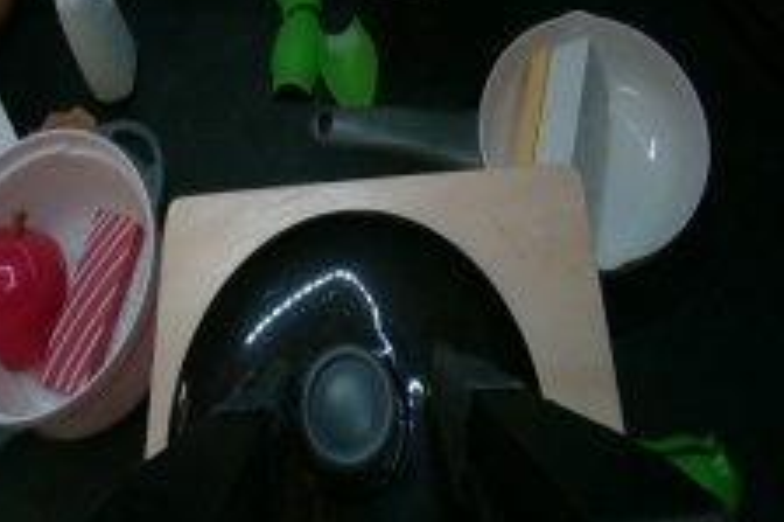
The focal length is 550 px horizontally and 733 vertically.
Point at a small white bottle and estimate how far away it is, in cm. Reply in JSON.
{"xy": [103, 50], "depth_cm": 32.2}
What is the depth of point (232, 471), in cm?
9.2
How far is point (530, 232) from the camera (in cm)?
18.6
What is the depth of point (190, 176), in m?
0.327
